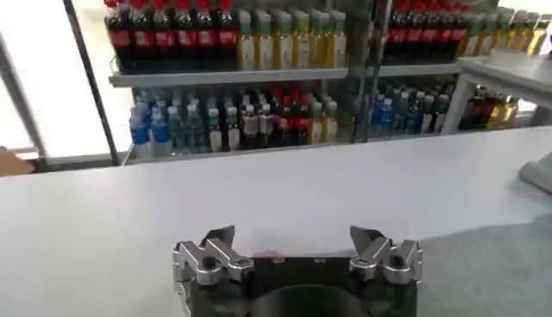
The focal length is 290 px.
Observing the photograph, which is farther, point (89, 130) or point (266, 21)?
point (89, 130)

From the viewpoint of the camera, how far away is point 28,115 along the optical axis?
1.57 m

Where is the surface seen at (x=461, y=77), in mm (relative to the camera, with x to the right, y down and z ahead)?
(715, -328, 1091)

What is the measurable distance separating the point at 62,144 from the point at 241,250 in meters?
1.94

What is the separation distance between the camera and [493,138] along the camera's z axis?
1.509 feet

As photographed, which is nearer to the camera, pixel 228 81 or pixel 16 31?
pixel 228 81

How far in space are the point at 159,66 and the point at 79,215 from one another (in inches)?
33.86

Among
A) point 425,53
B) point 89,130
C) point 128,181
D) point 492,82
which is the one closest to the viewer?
point 128,181

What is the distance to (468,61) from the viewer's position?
3.350 feet

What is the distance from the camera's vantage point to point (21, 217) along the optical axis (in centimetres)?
28.1

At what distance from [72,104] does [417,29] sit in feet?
5.92

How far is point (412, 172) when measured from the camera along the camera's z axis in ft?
1.21

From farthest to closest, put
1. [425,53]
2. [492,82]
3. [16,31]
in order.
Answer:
[16,31], [425,53], [492,82]

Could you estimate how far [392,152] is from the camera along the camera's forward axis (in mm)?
414

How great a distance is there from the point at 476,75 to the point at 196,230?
1159 millimetres

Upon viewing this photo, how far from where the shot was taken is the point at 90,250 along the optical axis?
24.8 cm

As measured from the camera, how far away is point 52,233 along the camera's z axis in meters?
0.26

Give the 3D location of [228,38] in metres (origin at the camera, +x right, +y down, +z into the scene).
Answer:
(-0.171, -0.443, 1.015)

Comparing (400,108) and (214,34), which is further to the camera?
(400,108)

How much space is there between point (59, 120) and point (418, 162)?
193.2cm

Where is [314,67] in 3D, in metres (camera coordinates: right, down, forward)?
(0.150, -0.379, 1.140)

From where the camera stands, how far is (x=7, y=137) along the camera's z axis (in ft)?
5.37

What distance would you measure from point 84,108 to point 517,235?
76.74 inches
